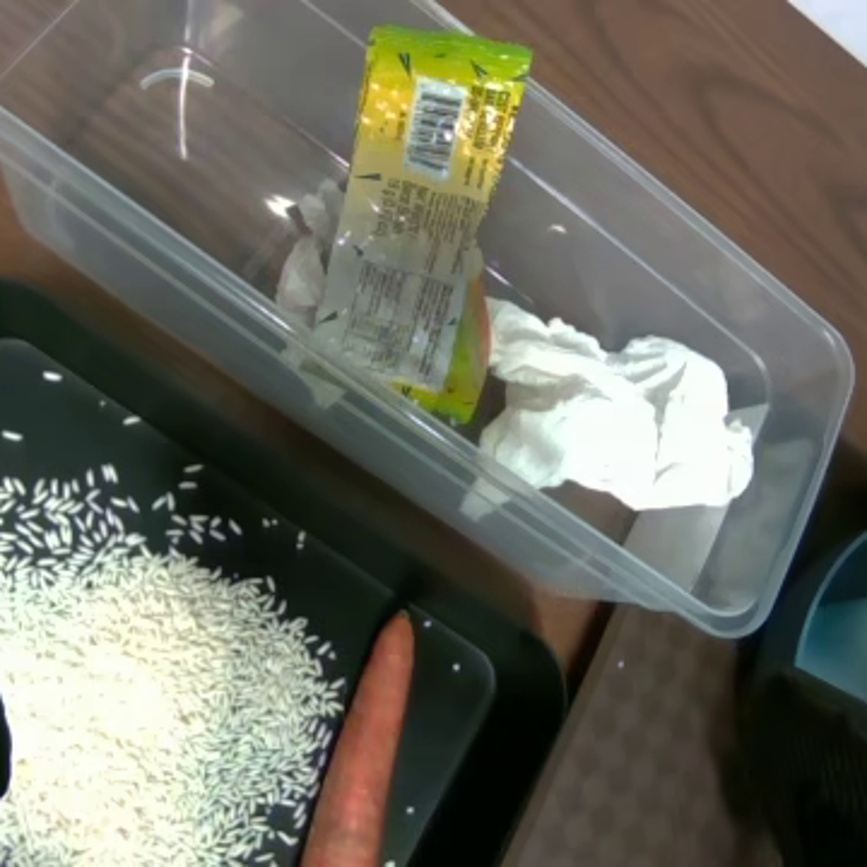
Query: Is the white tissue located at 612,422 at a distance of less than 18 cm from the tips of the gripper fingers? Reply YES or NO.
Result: NO.
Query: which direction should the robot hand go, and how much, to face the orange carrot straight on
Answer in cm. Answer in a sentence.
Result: Lining up the fingers on the orange carrot means moving them 0.6 cm to the left and 16.9 cm down.
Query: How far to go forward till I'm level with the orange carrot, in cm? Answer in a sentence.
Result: Moving straight along its axis, the tool tip reaches the level of the orange carrot after 12.6 cm.
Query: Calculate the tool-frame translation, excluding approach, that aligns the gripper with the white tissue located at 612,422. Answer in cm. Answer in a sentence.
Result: In the gripper's own frame, pointing the fingers straight at the white tissue located at 612,422 calls for a shift of 9.6 cm to the right and 5.9 cm down.
